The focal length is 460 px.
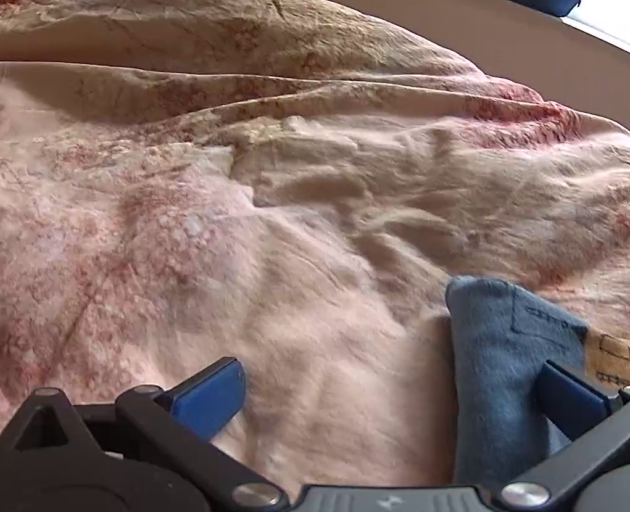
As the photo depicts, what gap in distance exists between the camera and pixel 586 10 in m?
1.586

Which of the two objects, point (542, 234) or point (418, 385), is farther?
point (542, 234)

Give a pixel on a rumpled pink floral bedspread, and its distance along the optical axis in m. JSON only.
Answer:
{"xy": [200, 206], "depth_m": 0.215}

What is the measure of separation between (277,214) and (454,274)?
0.094 meters

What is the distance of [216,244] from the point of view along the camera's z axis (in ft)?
0.657

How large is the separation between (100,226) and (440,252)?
0.171m

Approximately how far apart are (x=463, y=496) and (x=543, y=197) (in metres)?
0.246

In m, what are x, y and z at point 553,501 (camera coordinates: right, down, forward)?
(0.034, 0.038, 0.055)

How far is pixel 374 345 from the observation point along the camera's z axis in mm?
183

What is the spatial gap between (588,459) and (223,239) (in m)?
0.171

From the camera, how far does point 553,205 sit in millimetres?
258

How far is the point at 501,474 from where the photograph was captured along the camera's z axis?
4.55 inches

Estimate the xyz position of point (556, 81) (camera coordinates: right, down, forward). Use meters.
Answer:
(0.795, -0.598, 1.305)

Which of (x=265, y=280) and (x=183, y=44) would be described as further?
(x=183, y=44)

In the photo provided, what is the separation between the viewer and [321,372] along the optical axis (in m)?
0.167

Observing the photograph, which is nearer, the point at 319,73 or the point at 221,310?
the point at 221,310

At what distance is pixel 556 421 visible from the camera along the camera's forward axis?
115 millimetres

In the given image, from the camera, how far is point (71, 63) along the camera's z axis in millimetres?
308
